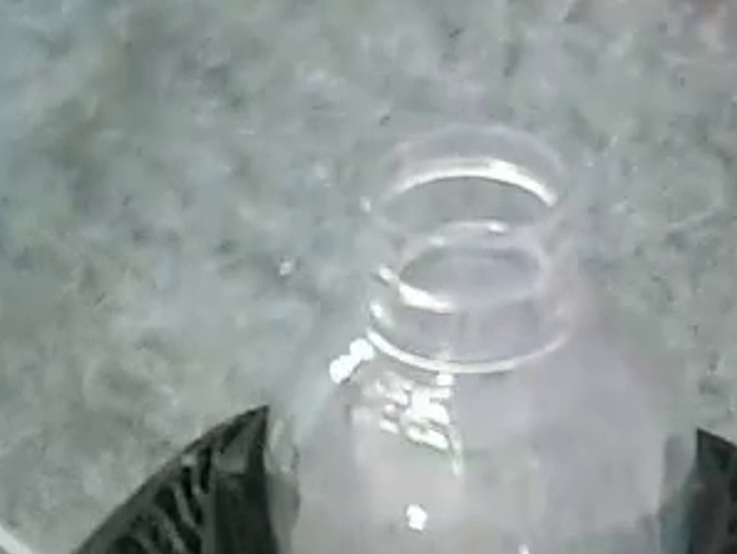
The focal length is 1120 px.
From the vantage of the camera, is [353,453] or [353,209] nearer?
[353,453]

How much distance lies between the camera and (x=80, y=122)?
9.72 inches

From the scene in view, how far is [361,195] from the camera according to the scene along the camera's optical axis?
24.5 cm

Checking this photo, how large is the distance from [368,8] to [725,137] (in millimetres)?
82

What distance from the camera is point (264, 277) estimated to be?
249 mm

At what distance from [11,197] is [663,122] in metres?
0.142

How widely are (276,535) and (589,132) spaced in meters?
0.137

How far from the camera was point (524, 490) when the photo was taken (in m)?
0.129

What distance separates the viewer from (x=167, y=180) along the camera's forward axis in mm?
248

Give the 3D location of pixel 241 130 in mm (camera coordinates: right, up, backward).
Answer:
(-27, 32, -245)

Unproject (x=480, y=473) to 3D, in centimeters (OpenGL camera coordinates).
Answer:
(1.3, -2.3, -13.0)

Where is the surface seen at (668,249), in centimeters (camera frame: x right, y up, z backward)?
(6.6, 0.6, -24.2)

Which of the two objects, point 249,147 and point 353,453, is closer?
point 353,453

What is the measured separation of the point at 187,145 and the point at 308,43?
0.112 feet

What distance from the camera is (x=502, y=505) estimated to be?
0.129 metres

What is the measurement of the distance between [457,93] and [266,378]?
76 millimetres

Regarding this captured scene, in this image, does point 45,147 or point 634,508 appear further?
point 45,147

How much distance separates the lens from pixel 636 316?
0.246 m

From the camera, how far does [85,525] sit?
26.0cm

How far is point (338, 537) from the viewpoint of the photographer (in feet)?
0.436

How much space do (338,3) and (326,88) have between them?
0.70 inches
